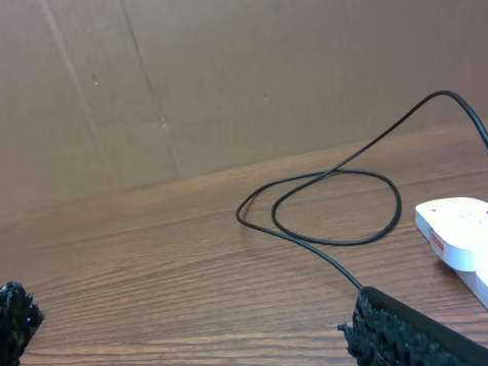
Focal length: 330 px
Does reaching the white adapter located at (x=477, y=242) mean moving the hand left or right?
Right.

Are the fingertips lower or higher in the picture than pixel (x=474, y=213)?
Lower.

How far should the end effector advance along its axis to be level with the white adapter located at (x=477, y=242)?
5.4 in.

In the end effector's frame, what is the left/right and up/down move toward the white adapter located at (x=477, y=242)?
Right by 8.5 in; down by 3.0 in.

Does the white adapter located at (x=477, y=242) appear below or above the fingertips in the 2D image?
Above.

